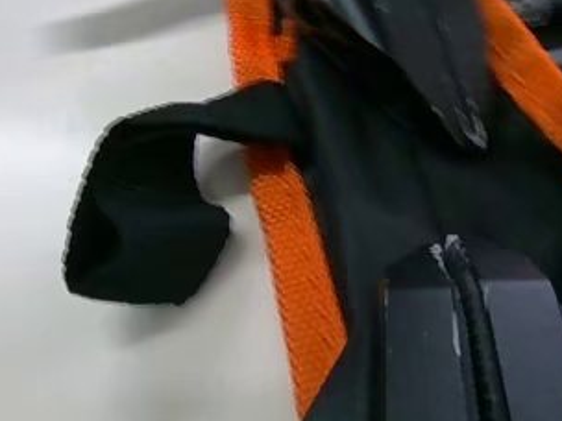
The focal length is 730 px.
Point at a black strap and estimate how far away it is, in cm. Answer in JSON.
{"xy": [148, 239], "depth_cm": 10.4}
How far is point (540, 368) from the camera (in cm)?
6.7
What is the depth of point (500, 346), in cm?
6.8
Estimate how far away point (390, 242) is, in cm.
11.0
